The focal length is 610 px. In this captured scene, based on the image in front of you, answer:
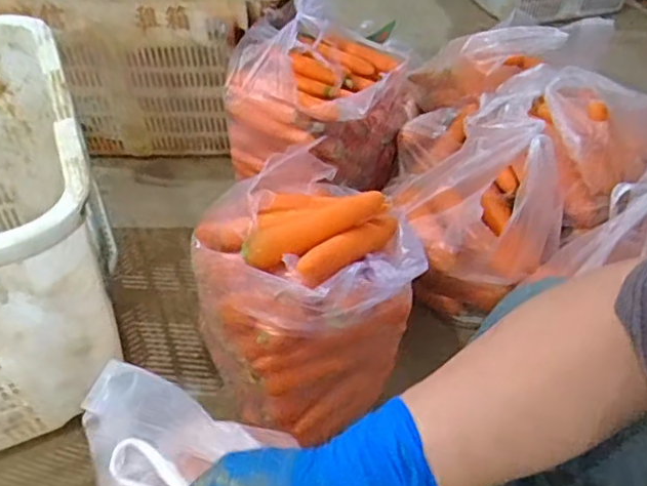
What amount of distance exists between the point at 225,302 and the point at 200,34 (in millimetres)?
557

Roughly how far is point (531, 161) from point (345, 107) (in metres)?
0.27

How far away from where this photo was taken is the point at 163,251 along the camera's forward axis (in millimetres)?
1038

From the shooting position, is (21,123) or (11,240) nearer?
(11,240)

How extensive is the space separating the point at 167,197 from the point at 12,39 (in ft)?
1.27

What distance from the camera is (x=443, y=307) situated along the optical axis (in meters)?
0.92

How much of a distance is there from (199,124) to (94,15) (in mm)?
258

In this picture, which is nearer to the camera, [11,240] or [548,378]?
[548,378]

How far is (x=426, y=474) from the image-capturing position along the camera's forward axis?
13.02 inches

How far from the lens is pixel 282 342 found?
2.162 ft

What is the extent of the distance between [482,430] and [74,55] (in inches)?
37.78

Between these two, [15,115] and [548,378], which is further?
[15,115]

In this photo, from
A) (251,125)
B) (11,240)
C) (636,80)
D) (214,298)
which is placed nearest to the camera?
(11,240)

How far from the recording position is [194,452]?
0.46 m

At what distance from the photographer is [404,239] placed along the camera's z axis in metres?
0.69

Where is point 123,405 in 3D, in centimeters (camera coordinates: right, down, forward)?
(-14.4, 11.8, 45.7)

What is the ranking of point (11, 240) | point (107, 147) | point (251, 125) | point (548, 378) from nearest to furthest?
point (548, 378) → point (11, 240) → point (251, 125) → point (107, 147)

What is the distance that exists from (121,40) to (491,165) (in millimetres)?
627

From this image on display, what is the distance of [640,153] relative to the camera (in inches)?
33.77

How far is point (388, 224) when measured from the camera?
0.75 meters

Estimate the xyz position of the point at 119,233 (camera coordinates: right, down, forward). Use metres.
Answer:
(-0.339, -0.017, 1.045)

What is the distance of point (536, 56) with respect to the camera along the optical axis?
3.284 ft

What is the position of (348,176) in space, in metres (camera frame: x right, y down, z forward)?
(0.039, -0.104, 0.955)
